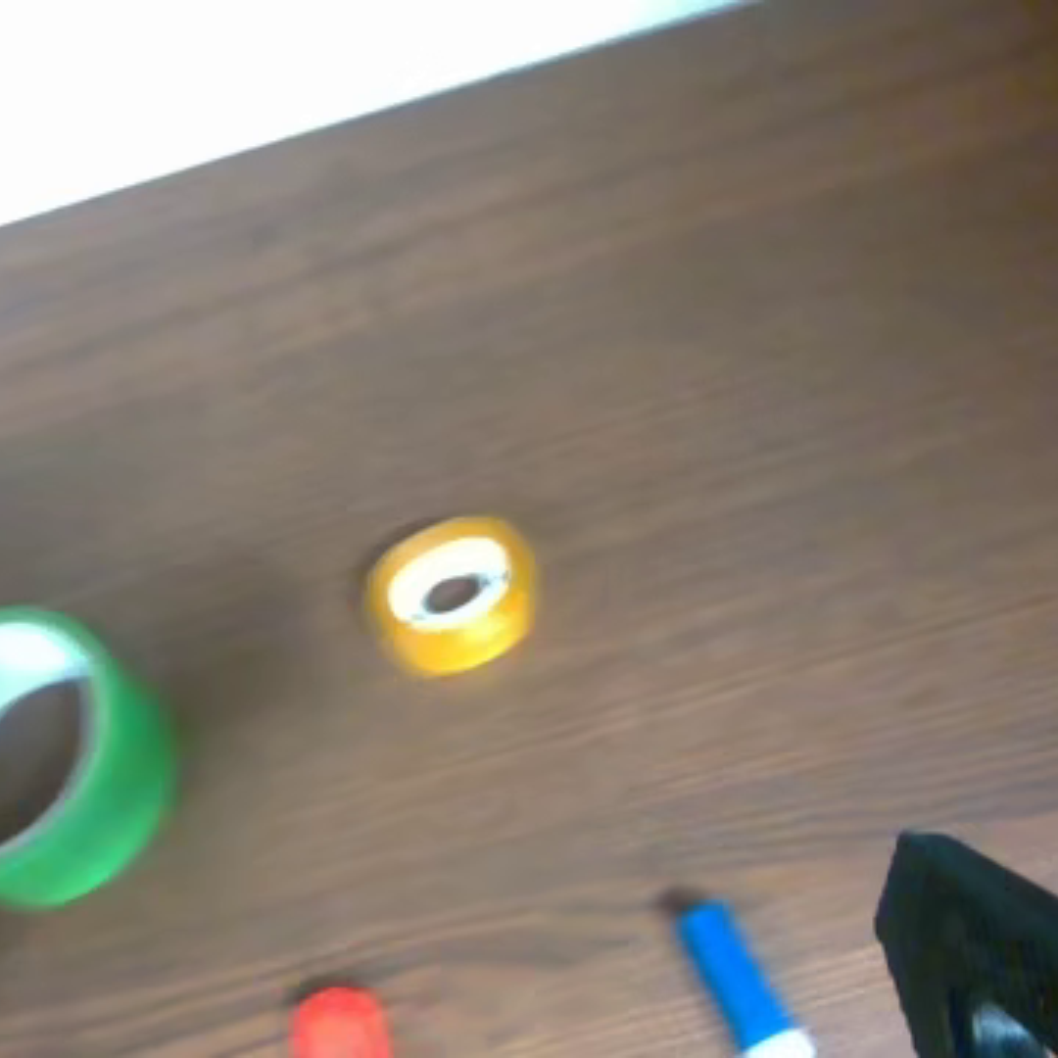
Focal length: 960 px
After a quarter turn to the right, which edge would the green tape roll at <13, 650> be closer to, the top or bottom? top
If this photo were rotated 90 degrees clockwise, would the green tape roll at <13, 650> be above or below the small yellow tape roll at <456, 577>? above
